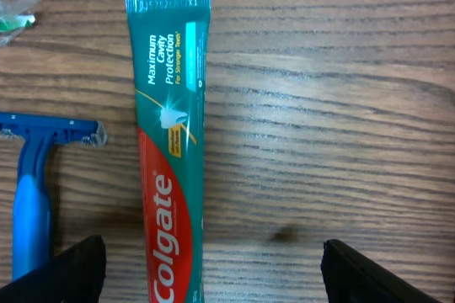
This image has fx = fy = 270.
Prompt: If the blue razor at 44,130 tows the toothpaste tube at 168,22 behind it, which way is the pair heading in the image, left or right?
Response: Left.

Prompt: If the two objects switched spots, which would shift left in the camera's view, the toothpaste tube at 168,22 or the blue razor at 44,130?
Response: The toothpaste tube.

